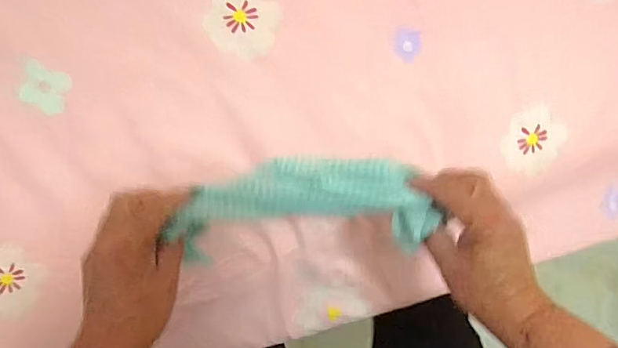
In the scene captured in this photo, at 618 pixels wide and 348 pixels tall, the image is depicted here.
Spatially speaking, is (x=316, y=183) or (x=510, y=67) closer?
(x=316, y=183)

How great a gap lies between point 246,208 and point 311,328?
0.739 feet

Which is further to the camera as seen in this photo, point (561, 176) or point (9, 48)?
point (561, 176)

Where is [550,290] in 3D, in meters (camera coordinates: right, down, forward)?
(0.534, 0.257, 1.006)

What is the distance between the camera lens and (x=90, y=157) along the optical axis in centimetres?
45.5

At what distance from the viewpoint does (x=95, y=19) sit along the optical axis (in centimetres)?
43.5

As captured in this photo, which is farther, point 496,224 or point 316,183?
point 316,183

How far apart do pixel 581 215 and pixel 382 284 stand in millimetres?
242

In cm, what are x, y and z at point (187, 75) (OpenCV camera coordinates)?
(-12.0, -9.7, 44.9)

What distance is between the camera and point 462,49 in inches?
18.61

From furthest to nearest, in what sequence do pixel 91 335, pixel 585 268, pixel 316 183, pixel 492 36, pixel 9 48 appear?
1. pixel 585 268
2. pixel 492 36
3. pixel 9 48
4. pixel 316 183
5. pixel 91 335

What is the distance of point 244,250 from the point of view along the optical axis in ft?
1.56

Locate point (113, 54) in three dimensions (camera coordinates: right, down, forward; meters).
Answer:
(-0.190, -0.116, 0.443)

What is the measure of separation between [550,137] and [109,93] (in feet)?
1.51

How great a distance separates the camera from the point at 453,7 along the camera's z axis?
46.5 cm

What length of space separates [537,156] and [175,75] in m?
0.39

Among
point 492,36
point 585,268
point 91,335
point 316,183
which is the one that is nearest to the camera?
point 91,335

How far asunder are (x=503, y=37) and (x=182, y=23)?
1.071 feet

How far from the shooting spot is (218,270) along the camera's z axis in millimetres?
476

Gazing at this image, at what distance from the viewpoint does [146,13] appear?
0.44m

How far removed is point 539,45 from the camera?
18.91 inches

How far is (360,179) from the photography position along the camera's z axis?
0.35m

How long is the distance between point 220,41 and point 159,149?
12.3 centimetres
